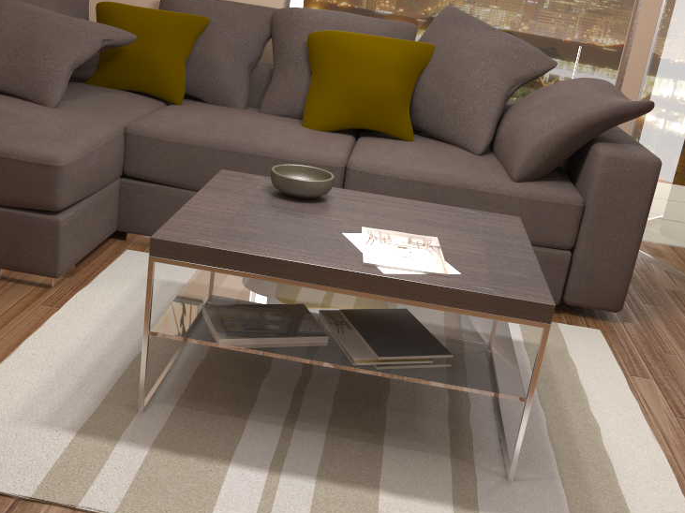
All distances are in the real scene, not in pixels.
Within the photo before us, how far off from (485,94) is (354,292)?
197 centimetres

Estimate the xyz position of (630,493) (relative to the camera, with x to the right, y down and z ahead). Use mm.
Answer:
(830, 686, 2450)

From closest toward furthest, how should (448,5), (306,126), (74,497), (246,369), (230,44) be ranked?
1. (74,497)
2. (246,369)
3. (306,126)
4. (230,44)
5. (448,5)

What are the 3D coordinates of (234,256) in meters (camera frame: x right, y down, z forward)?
(-0.30, 0.00, 2.27)

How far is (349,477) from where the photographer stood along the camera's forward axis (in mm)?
2302

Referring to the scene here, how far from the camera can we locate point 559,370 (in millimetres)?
3158

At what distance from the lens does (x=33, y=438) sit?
2243mm

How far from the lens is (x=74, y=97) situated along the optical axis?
12.6 ft

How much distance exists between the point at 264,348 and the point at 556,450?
3.18 ft

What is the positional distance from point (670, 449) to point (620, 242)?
1091 mm

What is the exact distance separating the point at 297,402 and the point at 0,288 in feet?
4.28

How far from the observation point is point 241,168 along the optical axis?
142 inches

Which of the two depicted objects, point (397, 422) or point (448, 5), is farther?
point (448, 5)

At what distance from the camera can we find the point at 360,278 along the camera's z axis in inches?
88.7

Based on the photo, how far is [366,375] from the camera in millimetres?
2885

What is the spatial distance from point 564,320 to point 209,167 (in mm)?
1693

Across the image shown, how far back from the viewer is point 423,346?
2.51 m

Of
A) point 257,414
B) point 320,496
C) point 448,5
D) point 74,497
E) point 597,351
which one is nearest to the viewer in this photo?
point 74,497

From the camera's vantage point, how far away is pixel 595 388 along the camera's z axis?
3.07 m

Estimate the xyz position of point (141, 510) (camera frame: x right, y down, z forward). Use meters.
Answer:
(-0.49, 0.62, 2.03)

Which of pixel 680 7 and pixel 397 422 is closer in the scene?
pixel 397 422

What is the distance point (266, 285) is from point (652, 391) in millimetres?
1489

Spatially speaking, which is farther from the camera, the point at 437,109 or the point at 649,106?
the point at 437,109
